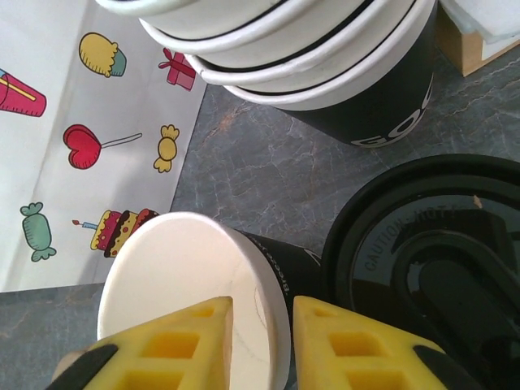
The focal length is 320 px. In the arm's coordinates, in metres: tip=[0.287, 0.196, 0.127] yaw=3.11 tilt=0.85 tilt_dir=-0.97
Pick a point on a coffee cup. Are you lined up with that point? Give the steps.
Coffee cup: pixel (171, 269)
Spot straight below the gripper: (274, 309)
Offset right in the picture ~ -0.062 m
Offset up in the picture ~ 0.011 m
Picture right, in the arm's axes = (cos(yaw), sin(yaw)) = (cos(3.11), sin(3.11)) = (-1.000, 0.032)
Picture up, in the arm's axes = (-sin(yaw), cos(yaw)) = (-0.032, -1.000)
Move = offset right * picture right + offset up * picture up = -0.062 * (-1.000, 0.032) + 0.011 * (-0.032, -1.000) = (0.062, -0.013) m
Target = tip + move = (0.287, 0.196) + (0.062, -0.013) = (0.349, 0.183) m
Distance to move = sqrt(0.062**2 + (-0.013)**2) = 0.063 m
Lined up (within 0.02 m)? 0.063 >= 0.02, so no
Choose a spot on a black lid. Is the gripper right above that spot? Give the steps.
Black lid: pixel (422, 244)
Spot straight below the gripper: (274, 309)
Offset right in the picture ~ 0.040 m
Offset up in the picture ~ 0.019 m
Picture right, in the arm's axes = (cos(yaw), sin(yaw)) = (cos(3.11), sin(3.11)) = (-1.000, 0.032)
Picture up, in the arm's axes = (-sin(yaw), cos(yaw)) = (-0.032, -1.000)
Move = offset right * picture right + offset up * picture up = 0.040 * (-1.000, 0.032) + 0.019 * (-0.032, -1.000) = (-0.041, -0.018) m
Target = tip + move = (0.287, 0.196) + (-0.041, -0.018) = (0.246, 0.178) m
Distance to move = sqrt((-0.041)**2 + (-0.018)**2) = 0.045 m
Lined up (within 0.02 m)? 0.045 >= 0.02, so no
